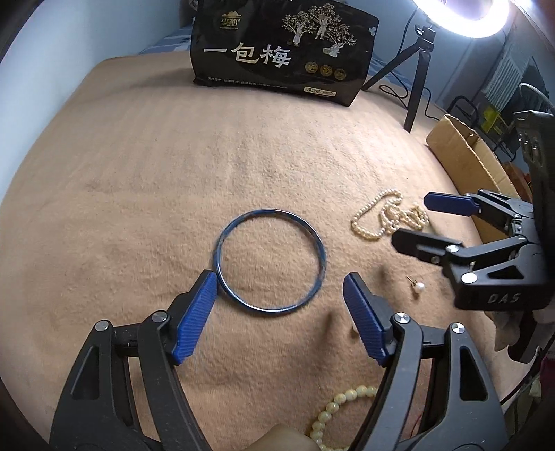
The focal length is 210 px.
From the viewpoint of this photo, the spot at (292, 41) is 19.8 cm away.
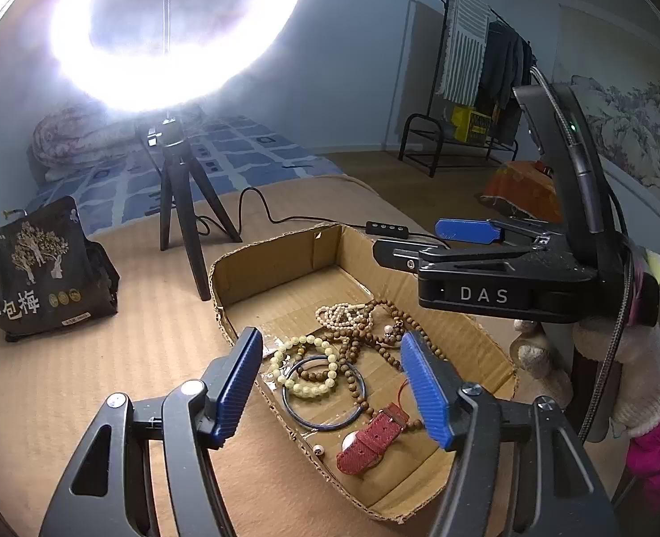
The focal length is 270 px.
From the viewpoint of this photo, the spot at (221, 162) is 66.4 cm away.
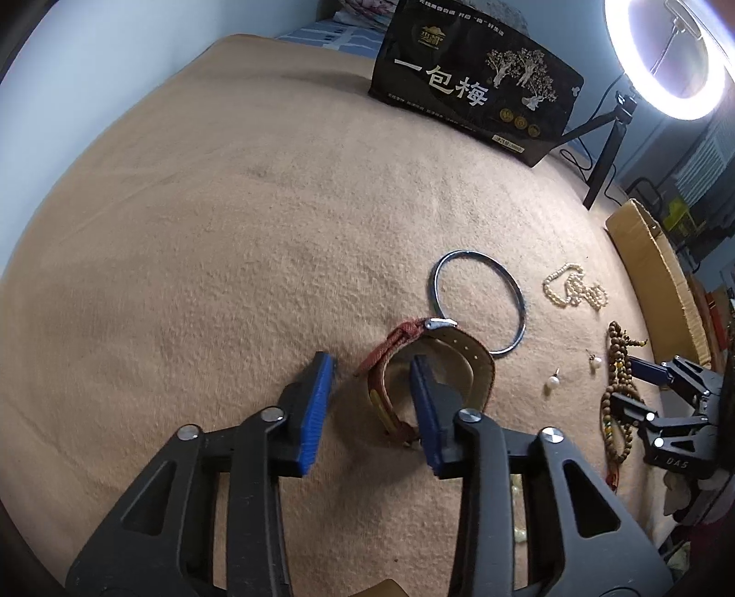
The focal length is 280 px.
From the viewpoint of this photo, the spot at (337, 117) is 22.0 cm away.
